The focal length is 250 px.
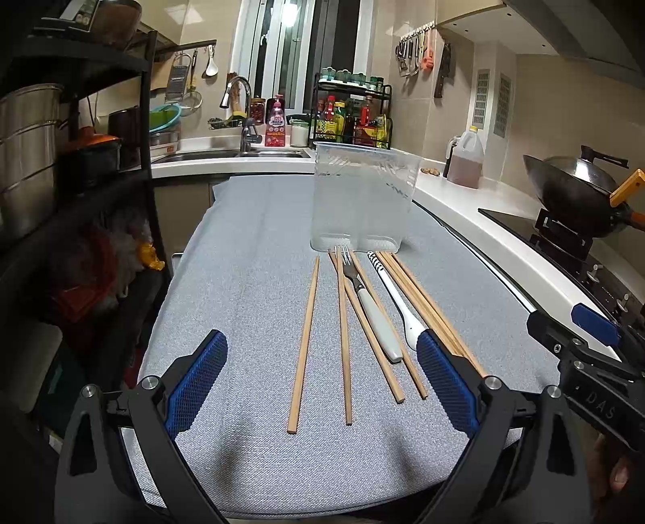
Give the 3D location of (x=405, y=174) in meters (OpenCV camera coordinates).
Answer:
(0.115, -0.122, 0.317)

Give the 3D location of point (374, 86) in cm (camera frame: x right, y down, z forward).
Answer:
(26.7, -91.7, 103.3)

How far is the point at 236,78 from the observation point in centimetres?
78.3

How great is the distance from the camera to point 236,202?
51.1 cm

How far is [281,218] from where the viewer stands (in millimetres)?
450

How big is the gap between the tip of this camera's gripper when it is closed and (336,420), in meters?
0.082

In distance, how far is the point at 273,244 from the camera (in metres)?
0.364

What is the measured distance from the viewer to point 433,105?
2.590 ft

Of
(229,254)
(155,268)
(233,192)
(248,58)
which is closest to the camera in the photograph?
(229,254)

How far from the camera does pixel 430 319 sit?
0.810 feet

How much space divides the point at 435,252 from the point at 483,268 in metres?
0.092

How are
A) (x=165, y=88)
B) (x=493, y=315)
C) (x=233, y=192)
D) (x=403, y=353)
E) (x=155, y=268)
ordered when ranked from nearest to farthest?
(x=403, y=353), (x=493, y=315), (x=233, y=192), (x=155, y=268), (x=165, y=88)

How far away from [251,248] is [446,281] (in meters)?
0.283

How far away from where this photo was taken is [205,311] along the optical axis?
0.228m

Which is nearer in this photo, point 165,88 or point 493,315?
point 493,315

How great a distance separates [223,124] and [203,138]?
22.6 centimetres

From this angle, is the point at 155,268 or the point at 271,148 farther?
the point at 271,148

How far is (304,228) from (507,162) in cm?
98.7

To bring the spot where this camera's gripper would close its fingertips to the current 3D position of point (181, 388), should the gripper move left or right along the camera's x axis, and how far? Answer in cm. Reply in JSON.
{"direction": "left", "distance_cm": 4.7}

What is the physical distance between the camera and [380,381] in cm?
18.3

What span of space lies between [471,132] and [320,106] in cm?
72.6

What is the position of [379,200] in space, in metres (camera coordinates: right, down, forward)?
(0.080, -0.087, 0.333)

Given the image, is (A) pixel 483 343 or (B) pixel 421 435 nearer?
(B) pixel 421 435

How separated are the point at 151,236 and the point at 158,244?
0.044 meters

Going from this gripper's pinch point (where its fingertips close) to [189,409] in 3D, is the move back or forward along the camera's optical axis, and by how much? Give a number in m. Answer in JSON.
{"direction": "back", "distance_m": 0.064}

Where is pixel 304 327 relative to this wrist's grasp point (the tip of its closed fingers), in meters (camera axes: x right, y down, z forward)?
(-0.017, 0.028, 0.100)

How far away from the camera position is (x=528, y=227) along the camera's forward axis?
0.443 meters
